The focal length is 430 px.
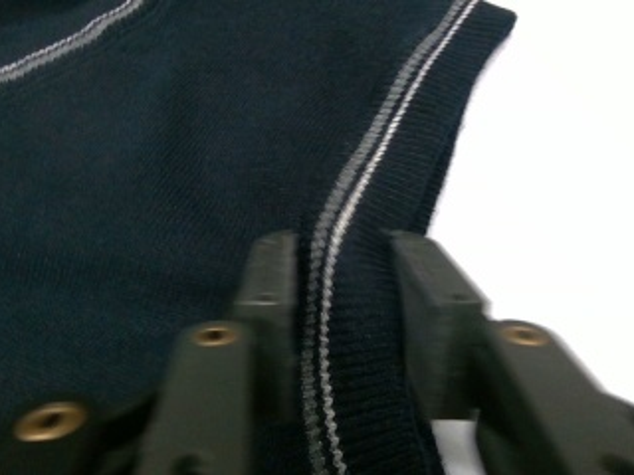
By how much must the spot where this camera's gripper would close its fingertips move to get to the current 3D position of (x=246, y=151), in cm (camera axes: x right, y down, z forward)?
(-2.4, -3.0, 0.2)

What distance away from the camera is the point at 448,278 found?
0.246 ft

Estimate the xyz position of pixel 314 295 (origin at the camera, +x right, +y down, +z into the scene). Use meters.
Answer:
(-0.001, 0.012, 0.088)

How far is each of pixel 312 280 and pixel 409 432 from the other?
0.034 meters

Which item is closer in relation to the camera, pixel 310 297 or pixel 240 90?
pixel 310 297

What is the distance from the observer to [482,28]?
0.470 ft

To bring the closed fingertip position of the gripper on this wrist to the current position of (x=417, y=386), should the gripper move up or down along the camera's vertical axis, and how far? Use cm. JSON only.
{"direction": "down", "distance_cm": 2.1}

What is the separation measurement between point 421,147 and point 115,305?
0.263ft

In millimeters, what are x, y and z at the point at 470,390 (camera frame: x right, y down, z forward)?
(25, 25, 71)

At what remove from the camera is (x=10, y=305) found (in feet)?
0.305

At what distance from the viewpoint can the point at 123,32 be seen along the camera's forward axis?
0.516ft

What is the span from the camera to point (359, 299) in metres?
0.087

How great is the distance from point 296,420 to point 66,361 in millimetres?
50

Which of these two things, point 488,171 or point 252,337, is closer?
point 252,337

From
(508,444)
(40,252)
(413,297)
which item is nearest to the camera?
(508,444)

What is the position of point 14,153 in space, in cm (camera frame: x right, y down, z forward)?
(-9.0, -2.5, 12.5)

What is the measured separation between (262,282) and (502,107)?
110 millimetres

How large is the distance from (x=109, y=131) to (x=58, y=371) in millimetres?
71

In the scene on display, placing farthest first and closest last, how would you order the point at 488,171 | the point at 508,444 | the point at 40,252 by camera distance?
the point at 488,171 → the point at 40,252 → the point at 508,444

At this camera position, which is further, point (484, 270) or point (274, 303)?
point (484, 270)

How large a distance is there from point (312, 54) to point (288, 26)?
20 millimetres

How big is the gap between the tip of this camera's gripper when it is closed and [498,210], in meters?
0.050

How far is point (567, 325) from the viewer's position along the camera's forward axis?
10.9 cm

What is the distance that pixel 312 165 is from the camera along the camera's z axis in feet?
0.356

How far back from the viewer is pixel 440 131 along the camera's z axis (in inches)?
4.43

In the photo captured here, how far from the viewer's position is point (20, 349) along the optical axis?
0.292 feet

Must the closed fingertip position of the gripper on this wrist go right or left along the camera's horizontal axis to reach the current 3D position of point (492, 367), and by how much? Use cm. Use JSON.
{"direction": "right", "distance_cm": 2.0}
